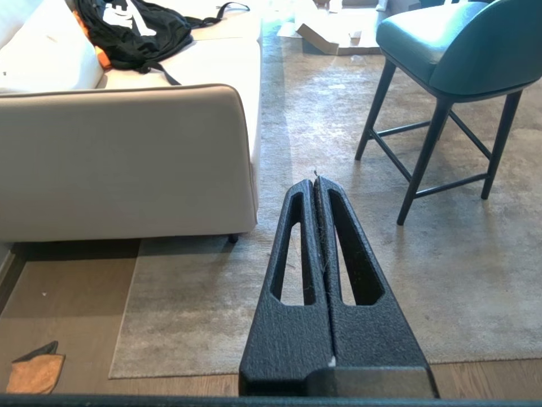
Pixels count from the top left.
### Report the depth value at the brown wood-grain plank floor at column 75, row 293. Answer in a sentence.
It's roughly 4.0 feet from the lens.

### Quick one: depth of the mustard-orange suede-like cloth at column 36, row 373? Tell me briefly.
3.5 feet or so.

### Check whether the distance from the camera to the spot at pixel column 182, row 195 is below 2 feet. (Y/N)
N

